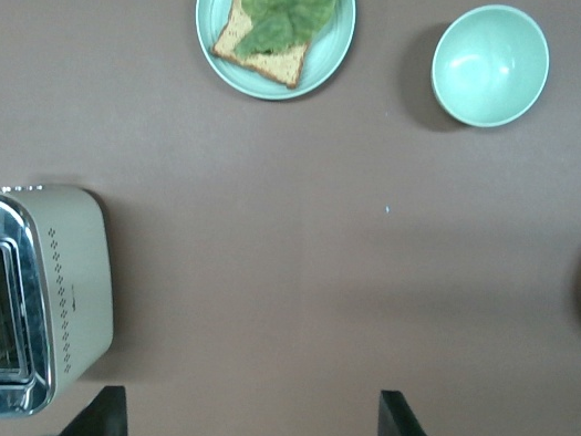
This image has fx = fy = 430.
What's the image-vertical offset of the toaster near <24, 246> from the gripper's line in the wrist camera? [centimetres]
4.4 cm up
Along the approach axis, how far is the toaster near <24, 246> ahead of the jaws? [centimetres]
27.6 cm
The toaster near <24, 246> - right of the hand or not? (Y/N)
N
